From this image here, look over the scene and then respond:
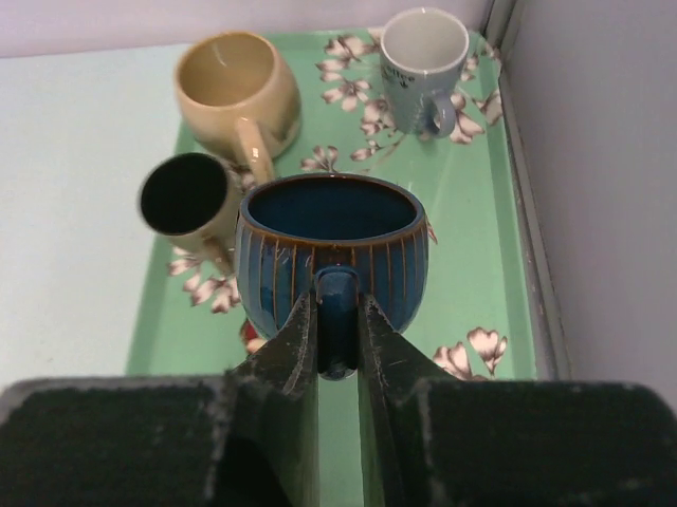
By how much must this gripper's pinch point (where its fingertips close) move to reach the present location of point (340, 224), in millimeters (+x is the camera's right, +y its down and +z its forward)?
(0, -33, 57)

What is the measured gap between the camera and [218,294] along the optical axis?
34.7 cm

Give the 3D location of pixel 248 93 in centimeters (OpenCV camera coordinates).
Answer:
(-8.7, -14.9, 37.6)

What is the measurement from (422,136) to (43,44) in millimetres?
450

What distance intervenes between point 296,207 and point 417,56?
22.2cm

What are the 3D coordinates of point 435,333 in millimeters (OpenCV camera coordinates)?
(71, 60, 320)

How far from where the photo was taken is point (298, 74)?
42.9cm

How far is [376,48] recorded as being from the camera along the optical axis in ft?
1.421

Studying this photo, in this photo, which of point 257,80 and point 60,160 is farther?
point 60,160

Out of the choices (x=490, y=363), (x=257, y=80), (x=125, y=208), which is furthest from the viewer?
(x=125, y=208)

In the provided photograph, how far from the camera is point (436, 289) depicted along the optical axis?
33.3cm

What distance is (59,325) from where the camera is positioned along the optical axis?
35.2cm

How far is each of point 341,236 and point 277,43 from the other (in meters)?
0.328

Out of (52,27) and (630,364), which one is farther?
(52,27)

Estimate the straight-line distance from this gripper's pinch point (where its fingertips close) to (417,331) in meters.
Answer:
0.187

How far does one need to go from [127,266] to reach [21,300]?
9.8 cm

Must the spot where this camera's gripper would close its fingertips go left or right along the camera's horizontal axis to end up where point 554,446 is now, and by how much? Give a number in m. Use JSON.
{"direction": "right", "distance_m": 0.017}

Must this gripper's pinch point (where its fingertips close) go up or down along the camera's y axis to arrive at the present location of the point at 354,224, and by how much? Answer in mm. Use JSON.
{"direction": "up", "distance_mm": 33}

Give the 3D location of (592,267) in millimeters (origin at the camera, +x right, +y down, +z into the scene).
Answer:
(186, 9, 306)

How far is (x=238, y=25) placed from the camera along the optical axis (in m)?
0.457

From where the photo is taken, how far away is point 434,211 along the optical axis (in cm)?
35.9

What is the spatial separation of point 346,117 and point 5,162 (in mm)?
355

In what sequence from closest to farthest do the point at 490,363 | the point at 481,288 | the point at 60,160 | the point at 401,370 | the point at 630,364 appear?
the point at 401,370, the point at 630,364, the point at 490,363, the point at 481,288, the point at 60,160

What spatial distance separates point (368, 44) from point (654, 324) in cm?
36.2

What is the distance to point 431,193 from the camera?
366 mm

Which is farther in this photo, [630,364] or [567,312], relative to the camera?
[567,312]

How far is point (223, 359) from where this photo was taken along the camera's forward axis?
0.327m
